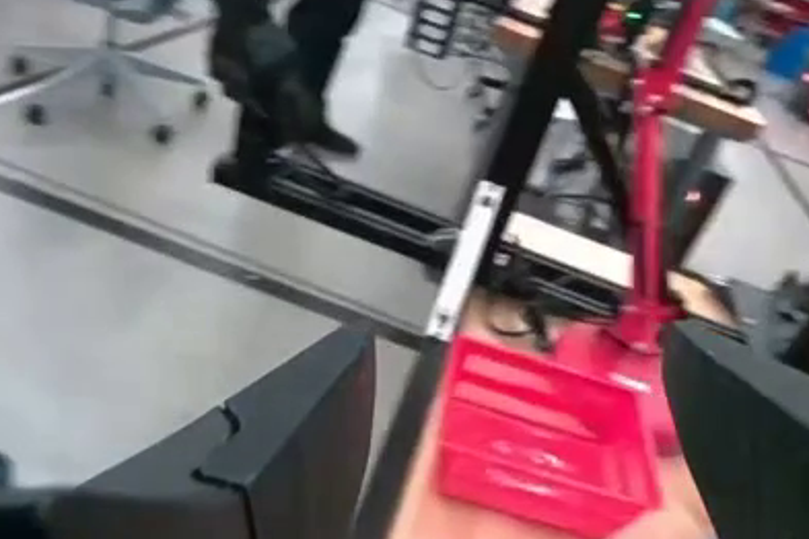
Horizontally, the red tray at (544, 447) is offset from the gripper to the right.
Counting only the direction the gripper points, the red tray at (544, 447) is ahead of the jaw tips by 32.0 centimeters.
